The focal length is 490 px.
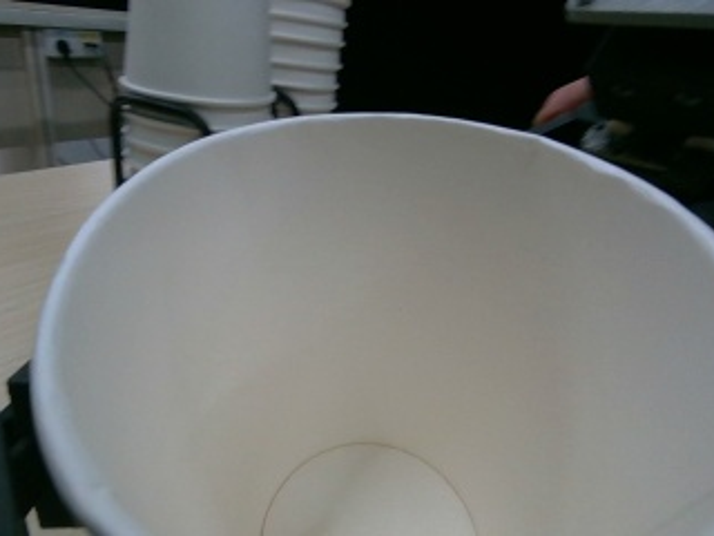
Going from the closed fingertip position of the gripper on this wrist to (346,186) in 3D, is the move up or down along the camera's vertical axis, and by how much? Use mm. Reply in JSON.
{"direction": "up", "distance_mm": 28}

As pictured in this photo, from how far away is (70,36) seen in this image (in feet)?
4.719

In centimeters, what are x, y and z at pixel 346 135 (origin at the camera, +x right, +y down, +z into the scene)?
(-0.3, -3.1, 11.3)

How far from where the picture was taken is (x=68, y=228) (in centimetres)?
37.8

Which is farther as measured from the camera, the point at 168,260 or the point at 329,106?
the point at 329,106

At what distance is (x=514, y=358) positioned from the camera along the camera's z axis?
123 mm

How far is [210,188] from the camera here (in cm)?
9.7

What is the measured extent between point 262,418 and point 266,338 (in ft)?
0.084

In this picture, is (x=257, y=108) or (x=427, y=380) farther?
(x=257, y=108)

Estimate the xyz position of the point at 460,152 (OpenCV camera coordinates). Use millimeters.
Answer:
(23, -26, 111)

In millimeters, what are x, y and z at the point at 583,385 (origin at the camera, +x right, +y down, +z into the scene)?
(45, 23, 100)

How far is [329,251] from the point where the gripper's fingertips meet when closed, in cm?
2.3

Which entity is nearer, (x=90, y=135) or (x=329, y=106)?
(x=329, y=106)

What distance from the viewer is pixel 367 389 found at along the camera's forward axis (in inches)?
6.39

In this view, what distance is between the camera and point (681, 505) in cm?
6.7

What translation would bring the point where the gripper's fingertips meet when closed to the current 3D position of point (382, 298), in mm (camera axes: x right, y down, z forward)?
(7, 1, 31)

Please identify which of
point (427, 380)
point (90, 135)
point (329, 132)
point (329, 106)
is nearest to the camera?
point (329, 132)

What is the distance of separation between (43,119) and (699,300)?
1833 millimetres

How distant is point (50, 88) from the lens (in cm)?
146.3

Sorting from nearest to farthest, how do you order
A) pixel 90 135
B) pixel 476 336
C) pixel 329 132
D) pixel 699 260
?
pixel 699 260
pixel 329 132
pixel 476 336
pixel 90 135

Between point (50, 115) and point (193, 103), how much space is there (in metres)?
1.598

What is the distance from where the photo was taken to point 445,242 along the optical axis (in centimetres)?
12.8

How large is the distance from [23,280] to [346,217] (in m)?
0.287

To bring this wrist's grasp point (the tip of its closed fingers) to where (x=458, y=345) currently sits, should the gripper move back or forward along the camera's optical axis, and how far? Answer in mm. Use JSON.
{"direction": "forward", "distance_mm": 26}

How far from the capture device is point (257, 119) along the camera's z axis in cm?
27.1

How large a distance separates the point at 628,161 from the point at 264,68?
190 mm
